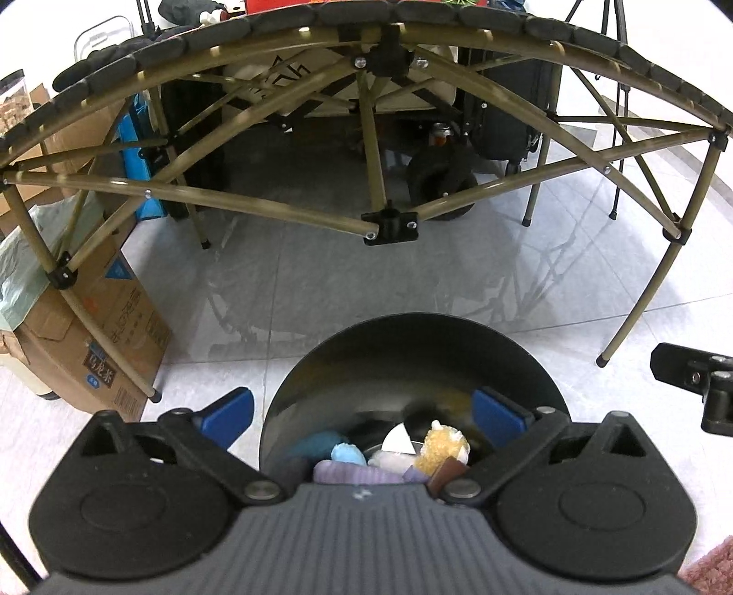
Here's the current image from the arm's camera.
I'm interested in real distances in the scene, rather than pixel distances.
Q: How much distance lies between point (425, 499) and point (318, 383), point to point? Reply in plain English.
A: Point (318, 383) lies at a distance from point (425, 499) of about 229 millimetres.
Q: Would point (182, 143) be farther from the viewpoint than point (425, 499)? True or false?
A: True
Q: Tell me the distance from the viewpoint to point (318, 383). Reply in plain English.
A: In camera coordinates, point (318, 383) has a depth of 279 millimetres.
